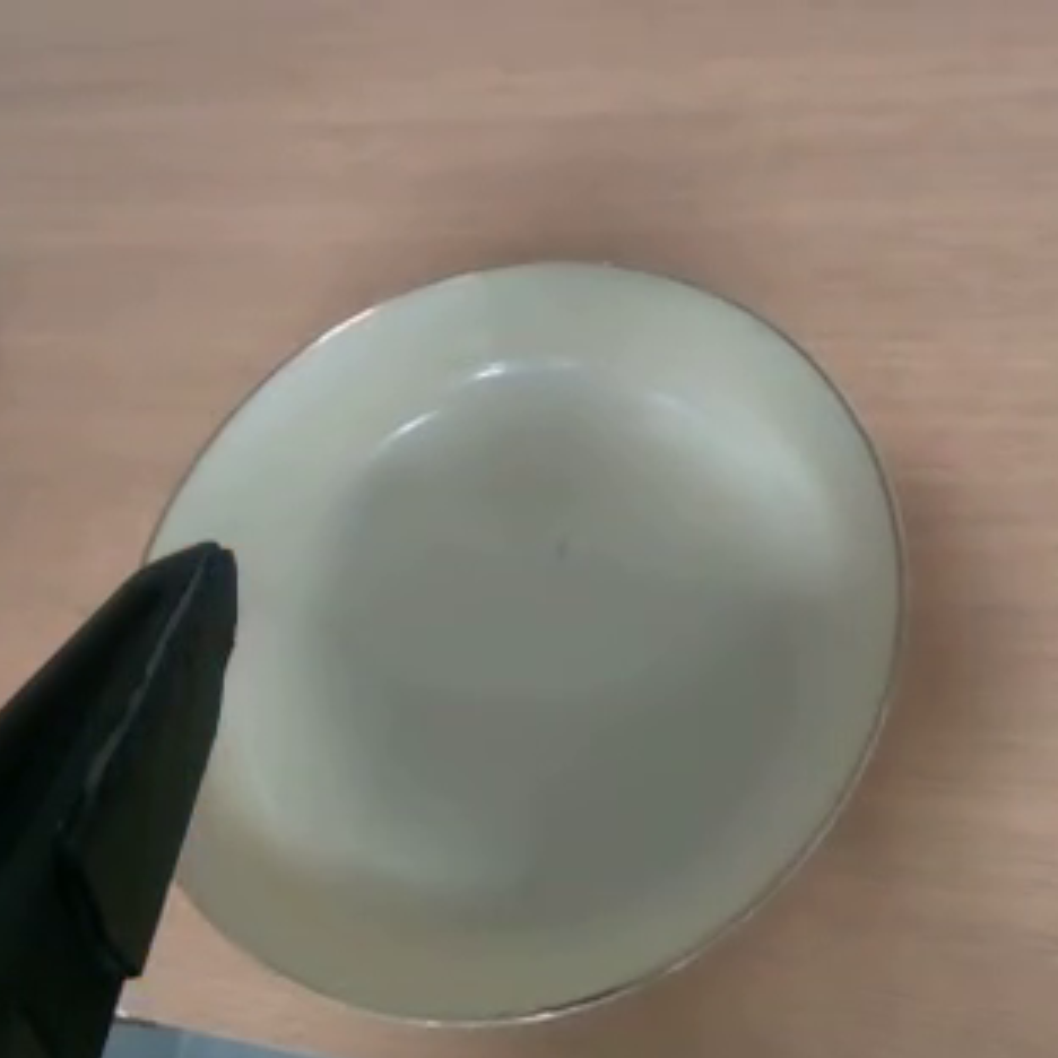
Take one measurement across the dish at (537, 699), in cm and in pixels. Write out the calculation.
True size ≈ 13.0 cm
Edge pixels: (497, 271), (568, 1013)
Size in pixels = √((568 − 497)² + (1013 − 271)²) = 745 px
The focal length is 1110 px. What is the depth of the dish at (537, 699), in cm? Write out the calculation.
Distance from the camera = focal length × true size ÷ size in pixels = 1110 × 13.0 ÷ 745 = 19.4 cm
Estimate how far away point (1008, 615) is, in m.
0.18
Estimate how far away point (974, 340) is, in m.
0.20
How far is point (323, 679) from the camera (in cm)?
19.7
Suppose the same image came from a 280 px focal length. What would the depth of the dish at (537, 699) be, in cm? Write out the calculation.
Distance from the camera = focal length × true size ÷ size in pixels = 280 × 13.0 ÷ 745 = 4.9 cm
